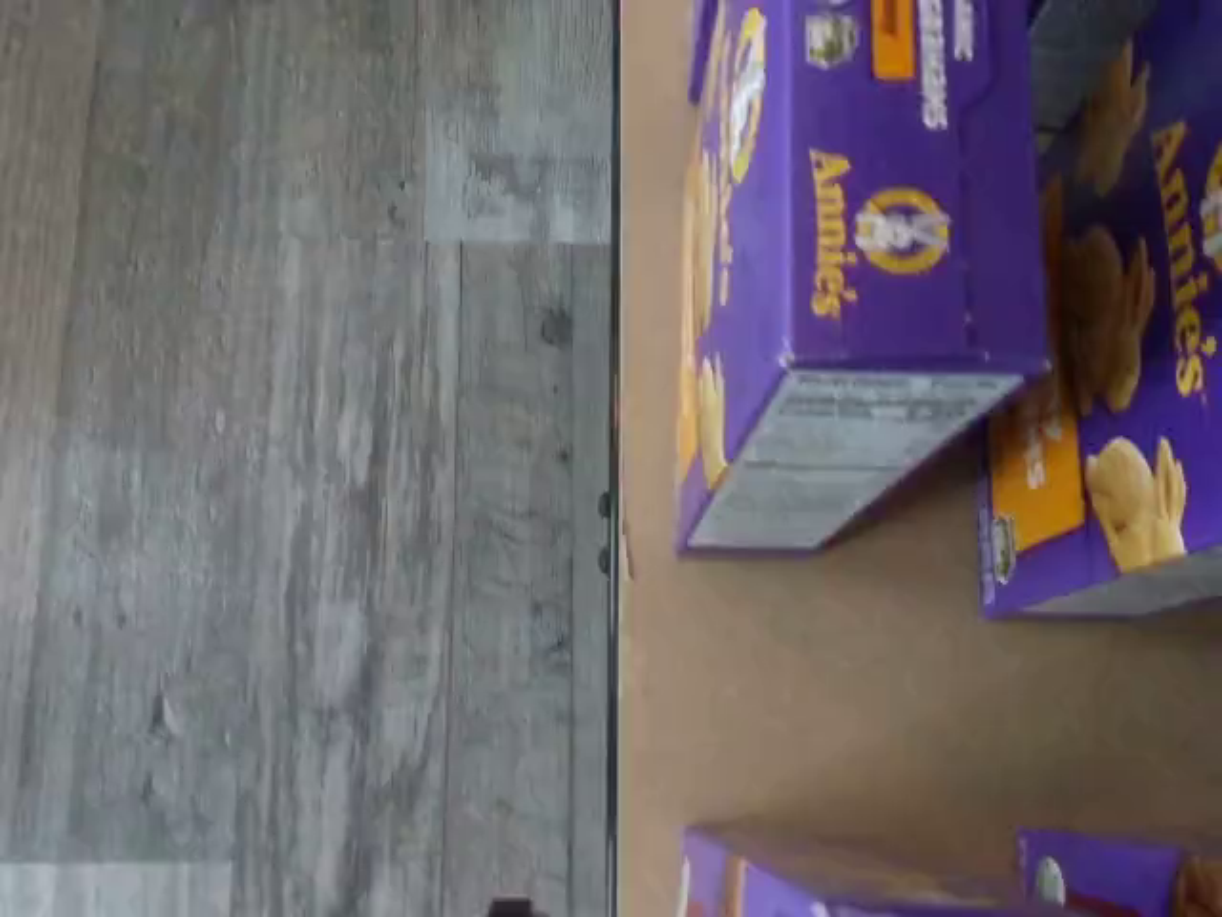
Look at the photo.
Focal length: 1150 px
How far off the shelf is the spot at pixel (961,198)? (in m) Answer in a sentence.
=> It's 0.20 meters up.
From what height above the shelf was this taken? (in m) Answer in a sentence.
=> It's 0.38 meters up.
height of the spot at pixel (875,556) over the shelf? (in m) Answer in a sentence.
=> It's 0.00 meters up.
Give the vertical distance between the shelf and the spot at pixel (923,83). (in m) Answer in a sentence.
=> It's 0.20 meters up.
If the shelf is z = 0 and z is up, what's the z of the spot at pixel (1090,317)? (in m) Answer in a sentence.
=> Its height is 0.10 meters.
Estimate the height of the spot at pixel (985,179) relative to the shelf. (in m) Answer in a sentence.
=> Its height is 0.20 meters.
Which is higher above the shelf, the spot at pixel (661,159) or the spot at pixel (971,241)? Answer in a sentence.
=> The spot at pixel (971,241) is higher.
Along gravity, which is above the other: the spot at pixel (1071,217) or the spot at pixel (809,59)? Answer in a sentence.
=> The spot at pixel (809,59) is higher.
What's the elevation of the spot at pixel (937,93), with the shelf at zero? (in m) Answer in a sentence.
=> It's 0.20 meters up.
